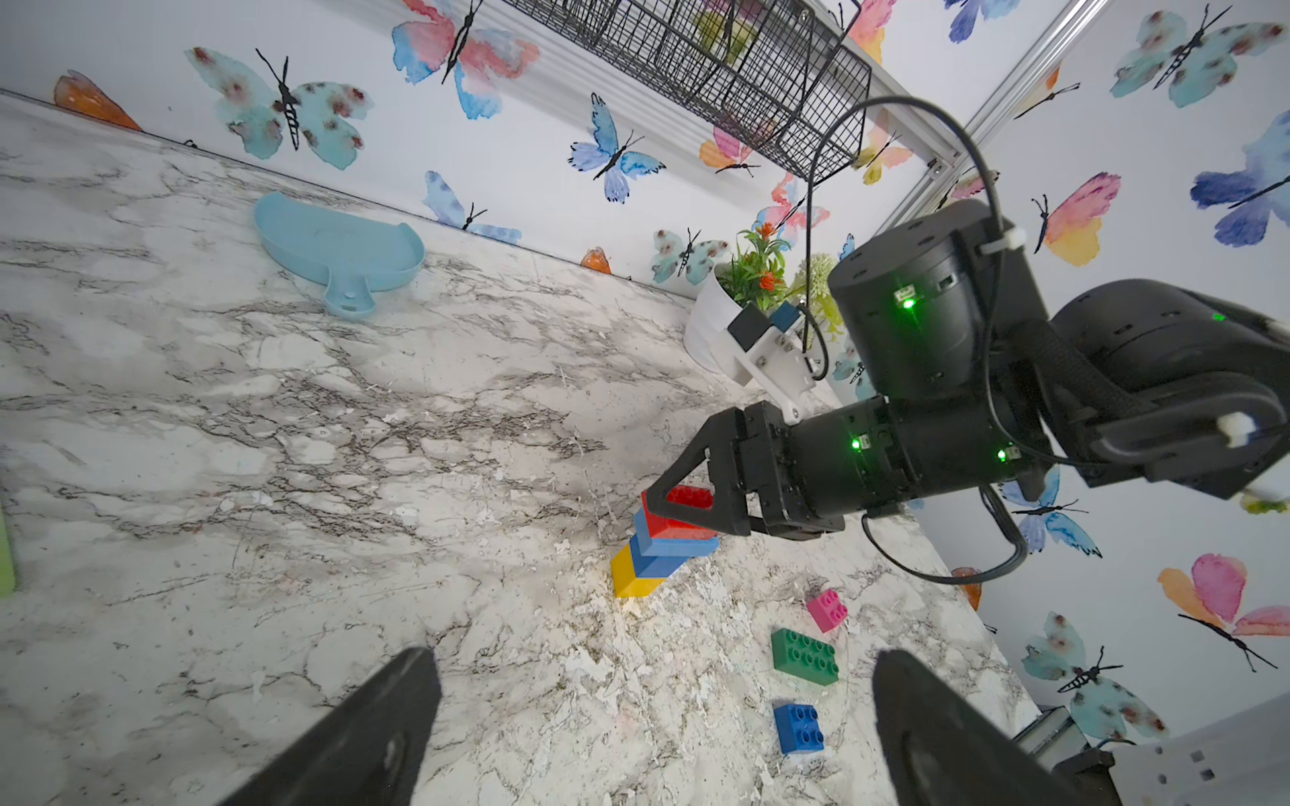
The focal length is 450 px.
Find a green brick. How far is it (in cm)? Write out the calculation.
Position in the image: (803, 656)
Endpoints: (772, 645), (837, 668)
Size in the image = √((837 − 772)² + (668 − 645)²) = 69 px
True size ≈ 7.0 cm
Depth = focal length × true size ÷ size in the image = 450 × 7.0 ÷ 69 = 45.7 cm
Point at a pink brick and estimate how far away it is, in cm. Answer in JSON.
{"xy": [826, 608], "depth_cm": 48.1}
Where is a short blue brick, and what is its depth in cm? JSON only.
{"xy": [652, 566], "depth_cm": 34.4}
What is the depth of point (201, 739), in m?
0.23
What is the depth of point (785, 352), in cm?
29.0
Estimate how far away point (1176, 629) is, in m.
0.54
